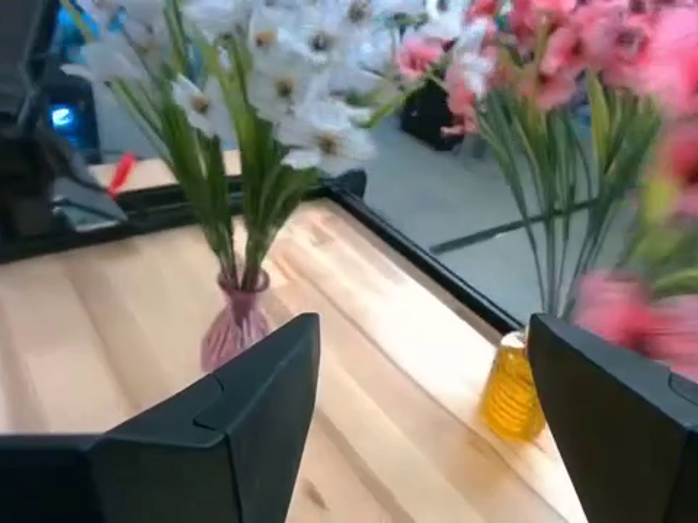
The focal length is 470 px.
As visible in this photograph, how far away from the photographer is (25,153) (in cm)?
45.0

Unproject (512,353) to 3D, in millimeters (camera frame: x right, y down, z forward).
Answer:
(138, 78, 388)

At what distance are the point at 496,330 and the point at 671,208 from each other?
346mm

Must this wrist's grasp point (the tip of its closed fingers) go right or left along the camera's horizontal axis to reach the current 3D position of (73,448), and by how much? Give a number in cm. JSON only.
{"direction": "left", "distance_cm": 4.1}

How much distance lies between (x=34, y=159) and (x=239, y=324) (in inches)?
10.43

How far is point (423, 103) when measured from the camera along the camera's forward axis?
327.7cm

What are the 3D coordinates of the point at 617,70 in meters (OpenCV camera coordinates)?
(0.153, -0.109, 0.254)

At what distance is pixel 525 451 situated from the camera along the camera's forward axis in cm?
39.9

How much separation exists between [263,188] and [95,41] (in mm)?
117

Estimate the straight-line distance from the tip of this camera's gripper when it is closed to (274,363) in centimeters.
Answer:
4.4

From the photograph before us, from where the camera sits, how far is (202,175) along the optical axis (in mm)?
289

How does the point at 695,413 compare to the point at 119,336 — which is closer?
the point at 695,413

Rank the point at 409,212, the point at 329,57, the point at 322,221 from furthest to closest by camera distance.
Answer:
the point at 409,212, the point at 322,221, the point at 329,57

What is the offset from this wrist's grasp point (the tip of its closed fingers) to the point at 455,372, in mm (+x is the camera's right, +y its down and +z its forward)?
(86, 93, 356)

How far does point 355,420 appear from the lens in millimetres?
403

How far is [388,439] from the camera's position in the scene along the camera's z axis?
0.392 metres

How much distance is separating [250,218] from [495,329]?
1.104 feet

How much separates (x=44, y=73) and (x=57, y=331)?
237 millimetres

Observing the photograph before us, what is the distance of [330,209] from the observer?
2.276ft

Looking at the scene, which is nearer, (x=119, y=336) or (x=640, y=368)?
(x=640, y=368)

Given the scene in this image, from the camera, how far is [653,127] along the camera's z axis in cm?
28.5

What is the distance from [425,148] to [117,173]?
288.0cm

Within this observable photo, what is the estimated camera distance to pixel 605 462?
0.074 meters

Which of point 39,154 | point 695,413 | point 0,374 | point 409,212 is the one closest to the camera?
point 695,413

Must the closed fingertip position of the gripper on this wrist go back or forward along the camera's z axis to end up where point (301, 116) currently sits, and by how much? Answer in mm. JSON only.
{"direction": "forward", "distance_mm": 92}

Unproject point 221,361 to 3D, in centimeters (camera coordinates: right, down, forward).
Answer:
(-9.9, 7.9, 38.4)
